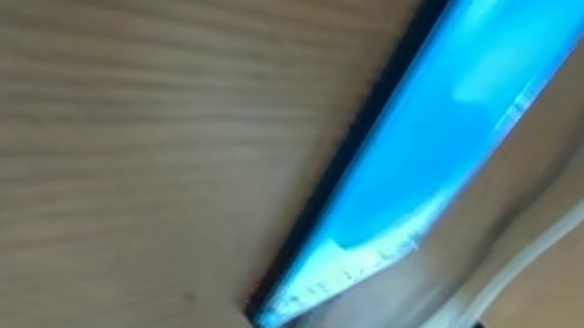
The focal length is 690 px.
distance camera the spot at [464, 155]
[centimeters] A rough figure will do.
approximately 20 centimeters
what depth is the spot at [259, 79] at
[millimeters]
approximately 112 millimeters
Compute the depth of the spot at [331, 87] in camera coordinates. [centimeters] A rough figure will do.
approximately 13 centimeters
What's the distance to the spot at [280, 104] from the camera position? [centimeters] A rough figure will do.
approximately 12 centimeters
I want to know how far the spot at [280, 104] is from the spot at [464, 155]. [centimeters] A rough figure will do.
approximately 9 centimeters
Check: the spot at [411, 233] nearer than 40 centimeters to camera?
yes
